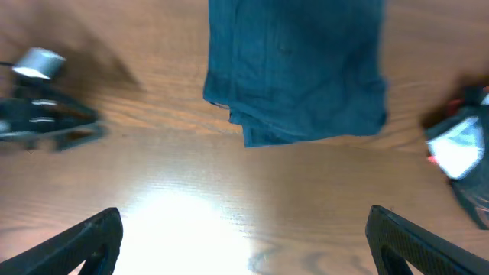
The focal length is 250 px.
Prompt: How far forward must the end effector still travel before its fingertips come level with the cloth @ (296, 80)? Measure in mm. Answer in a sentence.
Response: The cloth @ (296, 80) lies ahead of the gripper tips, along the gripper axis, by 300 mm.

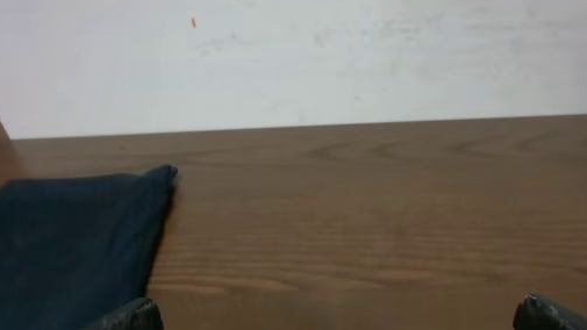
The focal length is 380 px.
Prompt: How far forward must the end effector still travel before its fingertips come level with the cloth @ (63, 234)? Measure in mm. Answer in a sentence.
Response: The cloth @ (63, 234) lies ahead of the gripper tips, along the gripper axis, by 242 mm.

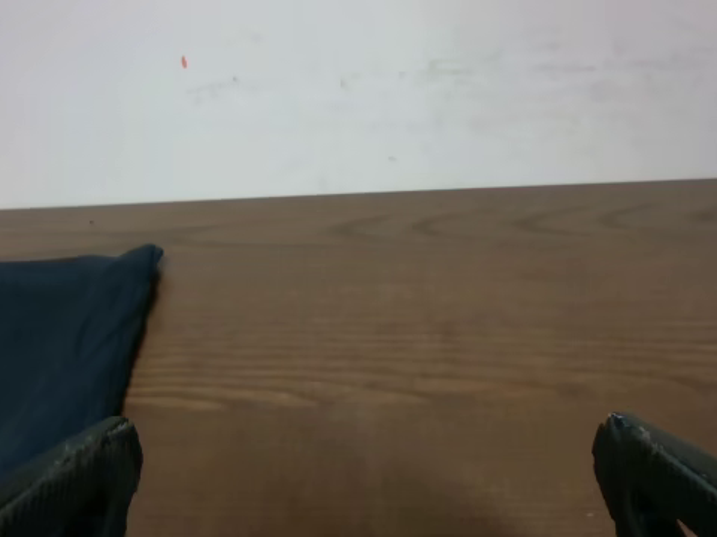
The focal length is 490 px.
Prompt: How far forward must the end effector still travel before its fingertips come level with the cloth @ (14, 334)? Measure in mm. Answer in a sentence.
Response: The cloth @ (14, 334) lies ahead of the gripper tips, along the gripper axis, by 241 mm.

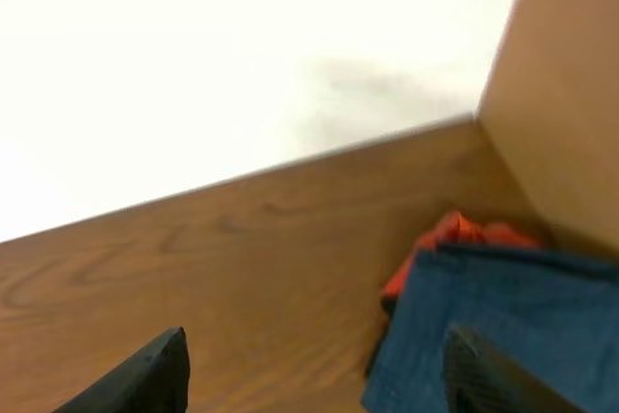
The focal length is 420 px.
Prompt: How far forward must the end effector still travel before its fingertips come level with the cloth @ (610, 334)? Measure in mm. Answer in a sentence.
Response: The cloth @ (610, 334) lies ahead of the gripper tips, along the gripper axis, by 218 mm.

